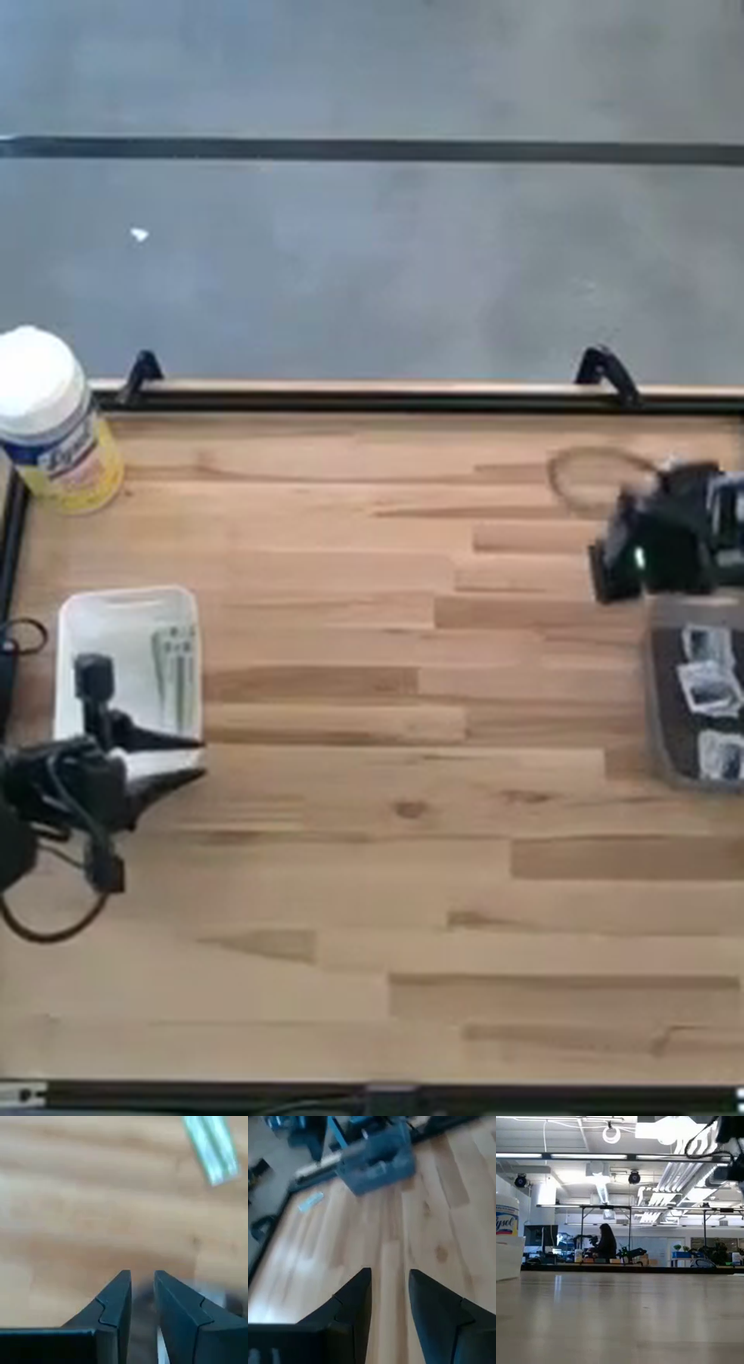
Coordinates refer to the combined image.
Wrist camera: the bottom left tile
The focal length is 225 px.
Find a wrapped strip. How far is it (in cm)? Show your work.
Pixel: (211, 1147)
Edges: (196, 1151), (232, 1139)
Size in pixels = √((232 - 196)² + (1151 - 1139)²) = 38 px
True size ≈ 4.5 cm
Depth = focal length × true size / size in pixels = 225 × 4.5 / 38 = 26.6 cm
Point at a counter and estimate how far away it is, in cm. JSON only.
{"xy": [37, 1219], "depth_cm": 24.2}
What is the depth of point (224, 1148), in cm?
25.0
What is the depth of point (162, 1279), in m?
0.092
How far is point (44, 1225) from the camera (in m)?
0.242
